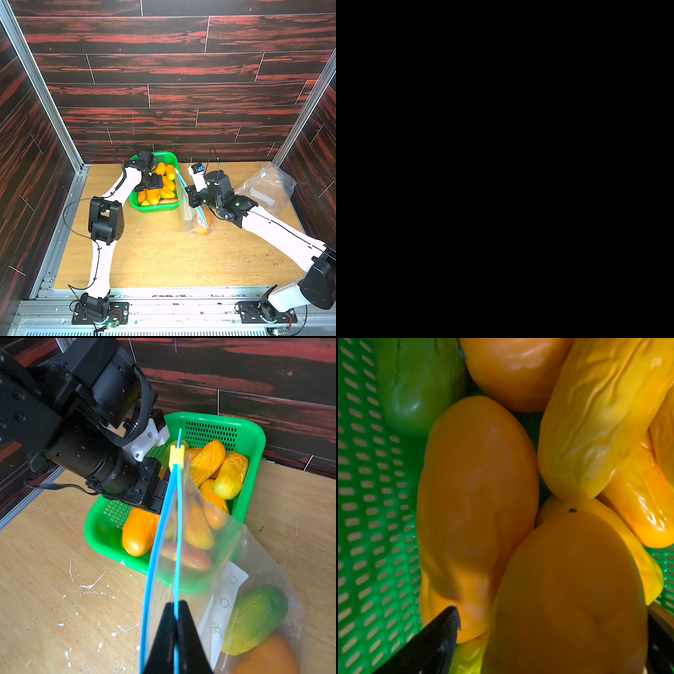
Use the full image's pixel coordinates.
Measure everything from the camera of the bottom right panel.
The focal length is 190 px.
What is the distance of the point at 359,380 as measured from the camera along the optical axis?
0.481 ft

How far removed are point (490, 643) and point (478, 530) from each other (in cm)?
4.6

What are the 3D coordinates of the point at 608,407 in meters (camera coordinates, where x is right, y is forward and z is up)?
(0.045, 0.076, 0.041)

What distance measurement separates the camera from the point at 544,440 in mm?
98

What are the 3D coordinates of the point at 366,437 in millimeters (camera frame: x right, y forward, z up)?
(-93, 151, 44)

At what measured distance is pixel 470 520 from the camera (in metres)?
0.100

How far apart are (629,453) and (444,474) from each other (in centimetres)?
9.4

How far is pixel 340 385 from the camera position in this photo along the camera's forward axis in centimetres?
14.0

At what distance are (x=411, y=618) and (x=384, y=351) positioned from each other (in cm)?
18.9

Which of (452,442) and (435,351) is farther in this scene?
(435,351)

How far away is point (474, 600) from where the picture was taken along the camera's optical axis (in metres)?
0.106

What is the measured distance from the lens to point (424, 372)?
13.8cm

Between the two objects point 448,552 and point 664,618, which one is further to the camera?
point 664,618

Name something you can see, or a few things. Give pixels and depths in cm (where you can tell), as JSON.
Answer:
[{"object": "green basket", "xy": [340, 512]}, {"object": "long orange mango", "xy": [477, 500], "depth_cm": 10.0}]

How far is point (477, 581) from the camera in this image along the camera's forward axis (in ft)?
0.338

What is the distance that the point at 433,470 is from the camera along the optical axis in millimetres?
106

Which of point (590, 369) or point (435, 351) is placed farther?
point (435, 351)

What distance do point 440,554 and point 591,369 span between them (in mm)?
108
